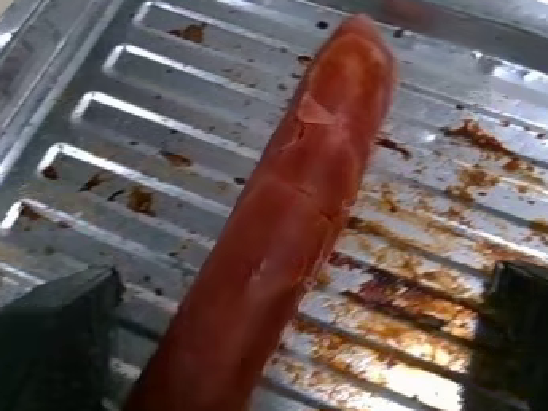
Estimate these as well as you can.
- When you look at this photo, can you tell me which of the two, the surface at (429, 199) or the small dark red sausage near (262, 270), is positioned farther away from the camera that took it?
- The more distant is the surface at (429, 199).
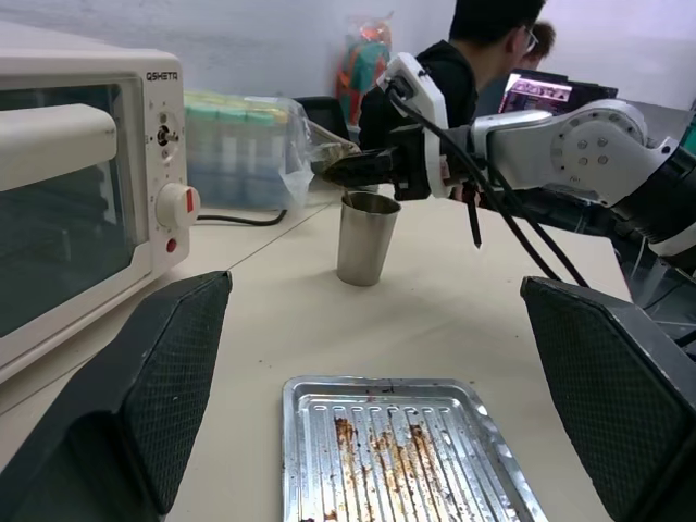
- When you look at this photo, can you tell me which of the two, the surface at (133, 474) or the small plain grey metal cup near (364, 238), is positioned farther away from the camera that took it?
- The more distant is the small plain grey metal cup near (364, 238).
